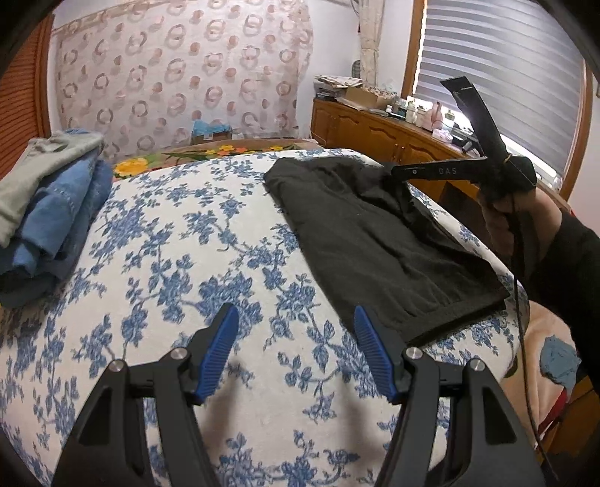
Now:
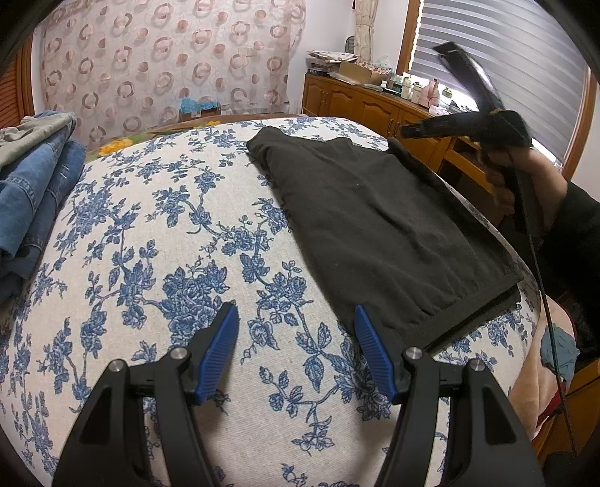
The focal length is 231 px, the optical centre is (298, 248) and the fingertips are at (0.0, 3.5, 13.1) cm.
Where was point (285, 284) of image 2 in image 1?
[298, 291]
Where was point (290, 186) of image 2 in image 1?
[301, 215]
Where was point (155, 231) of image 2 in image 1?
[189, 247]
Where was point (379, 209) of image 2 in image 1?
[376, 237]
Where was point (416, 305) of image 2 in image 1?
[402, 308]
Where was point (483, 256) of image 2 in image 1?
[468, 276]
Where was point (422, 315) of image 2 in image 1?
[407, 316]
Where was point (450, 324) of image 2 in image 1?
[433, 325]
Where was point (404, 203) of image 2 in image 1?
[399, 232]
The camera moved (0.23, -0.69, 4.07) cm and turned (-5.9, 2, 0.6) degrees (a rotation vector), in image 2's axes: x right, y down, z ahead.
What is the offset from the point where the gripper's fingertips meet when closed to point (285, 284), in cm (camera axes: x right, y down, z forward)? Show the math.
Match in image 1: (298, 291)
Lens distortion: small
With the camera's turn undone = (298, 291) rotated by (5.9, -2, -0.6) degrees = (290, 267)
Disparity in y = 267 - 284 = -17 px
Pixels from centre = 267 - 248 = 19 px
Depth = (focal length × move down - pixels from centre × move ahead) / disparity = (231 × (-0.69) - 19 × 4.07) / (-17) = (-159.39 - 77.33) / (-17) = -236.72 / (-17) = 13.9 cm
Right of the camera = (x - centre x) × depth / focal length = (285 - 298) × 13.9 / 231 = -0.8 cm
Down from the camera = (y - centre y) × depth / focal length = (284 - 248) × 13.9 / 231 = 2.2 cm
Offset = (right, down, depth) - fingertips = (-0.8, 2.2, 13.9) - (0.0, 3.5, 13.1) = (-0.8, -1.3, 0.8) cm
Is that point where the fingertips would close? maybe
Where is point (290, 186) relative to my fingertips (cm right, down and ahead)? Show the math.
Match in image 1: (301, 215)
Lens distortion: small
With the camera's turn undone = (301, 215) rotated by (5.9, -2, -0.6) degrees = (292, 190)
Disparity in y = 190 - 186 = 4 px, too small to triangulate
Depth by eye ≈ 18.3 cm
Right of the camera ≈ -0.7 cm
Down from the camera ≈ -5.1 cm
Offset = (right, down, depth) - fingertips = (-0.7, -5.1, 18.3) - (0.0, 3.5, 13.1) = (-0.7, -8.6, 5.2) cm
Is that point where the fingertips would close? no
